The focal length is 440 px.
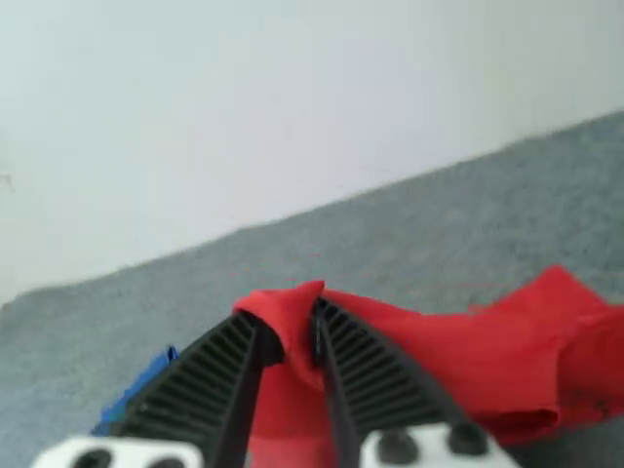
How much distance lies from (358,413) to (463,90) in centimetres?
58.6

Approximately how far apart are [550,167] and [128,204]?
1.760 ft

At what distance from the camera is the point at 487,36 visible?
56.0 centimetres

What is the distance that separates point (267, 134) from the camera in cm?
58.8

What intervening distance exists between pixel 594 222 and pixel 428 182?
6.63 inches

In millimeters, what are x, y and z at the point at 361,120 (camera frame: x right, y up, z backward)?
(76, 148, -594)

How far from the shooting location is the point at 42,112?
55.0 cm

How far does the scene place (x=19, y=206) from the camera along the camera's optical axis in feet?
1.993

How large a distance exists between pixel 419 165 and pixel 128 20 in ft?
1.333

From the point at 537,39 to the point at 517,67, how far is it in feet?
0.130

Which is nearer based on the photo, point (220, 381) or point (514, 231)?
point (220, 381)

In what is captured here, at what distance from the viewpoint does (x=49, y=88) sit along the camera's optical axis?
537mm

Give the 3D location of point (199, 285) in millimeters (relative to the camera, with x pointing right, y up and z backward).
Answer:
(-131, -68, -553)

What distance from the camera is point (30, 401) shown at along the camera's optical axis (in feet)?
1.539

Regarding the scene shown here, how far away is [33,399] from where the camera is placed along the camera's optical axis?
47.0cm

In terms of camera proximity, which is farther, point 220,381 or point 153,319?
point 153,319

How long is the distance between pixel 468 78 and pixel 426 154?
109 mm

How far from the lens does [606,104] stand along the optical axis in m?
0.589

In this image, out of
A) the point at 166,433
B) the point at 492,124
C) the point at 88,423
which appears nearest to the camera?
the point at 166,433

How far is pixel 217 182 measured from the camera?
61.5 cm

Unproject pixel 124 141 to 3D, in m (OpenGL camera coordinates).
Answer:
(-0.233, 0.115, -0.577)

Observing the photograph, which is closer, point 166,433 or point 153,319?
point 166,433

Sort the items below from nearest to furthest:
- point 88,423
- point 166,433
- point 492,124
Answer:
1. point 166,433
2. point 88,423
3. point 492,124
